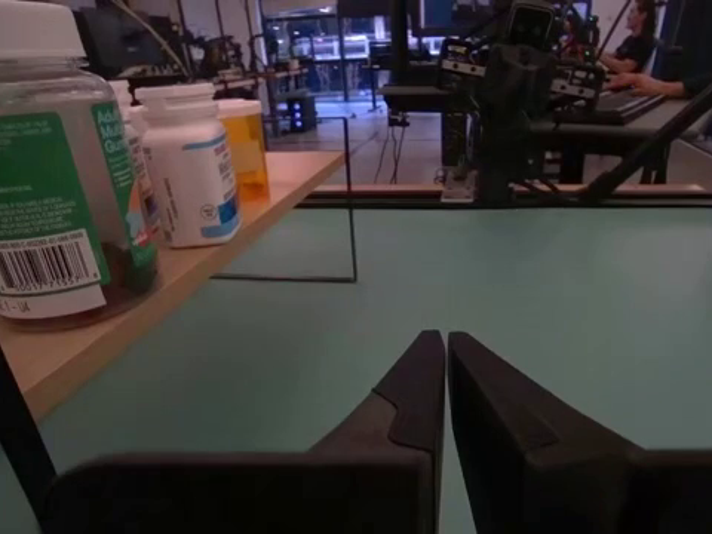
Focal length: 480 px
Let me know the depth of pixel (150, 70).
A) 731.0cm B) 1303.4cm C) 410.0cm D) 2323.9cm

C

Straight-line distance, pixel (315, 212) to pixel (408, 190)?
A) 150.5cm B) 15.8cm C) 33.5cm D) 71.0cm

B

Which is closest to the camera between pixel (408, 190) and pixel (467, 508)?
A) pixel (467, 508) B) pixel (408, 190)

A

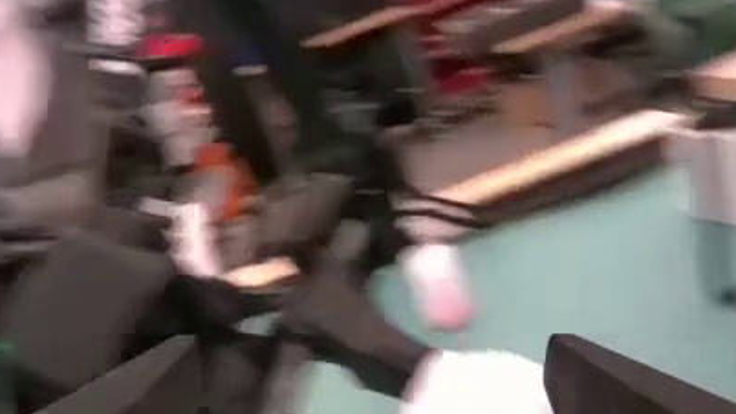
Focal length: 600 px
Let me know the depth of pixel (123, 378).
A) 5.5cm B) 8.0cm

B

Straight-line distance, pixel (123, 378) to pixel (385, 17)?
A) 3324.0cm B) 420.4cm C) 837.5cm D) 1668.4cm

B

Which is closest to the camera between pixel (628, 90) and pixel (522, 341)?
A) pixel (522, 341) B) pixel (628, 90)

A

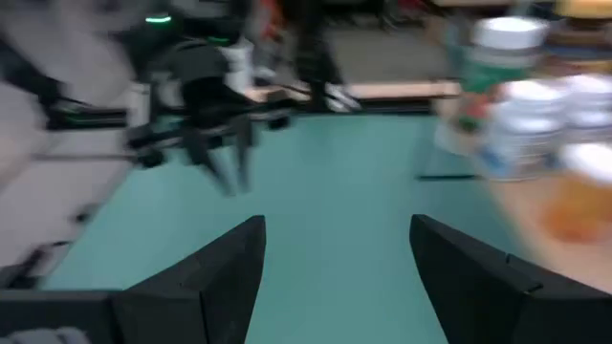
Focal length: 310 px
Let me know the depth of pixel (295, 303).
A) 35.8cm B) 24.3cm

A

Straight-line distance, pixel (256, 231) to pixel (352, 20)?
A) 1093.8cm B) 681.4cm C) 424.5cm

C

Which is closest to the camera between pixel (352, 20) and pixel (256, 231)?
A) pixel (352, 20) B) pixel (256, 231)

B

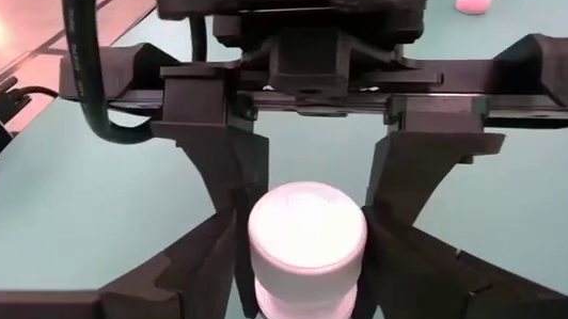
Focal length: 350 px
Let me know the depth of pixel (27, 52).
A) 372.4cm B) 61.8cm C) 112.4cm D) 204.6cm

D

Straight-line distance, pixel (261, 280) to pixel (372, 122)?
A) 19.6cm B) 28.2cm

A

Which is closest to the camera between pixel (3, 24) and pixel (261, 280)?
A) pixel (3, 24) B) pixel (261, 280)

B

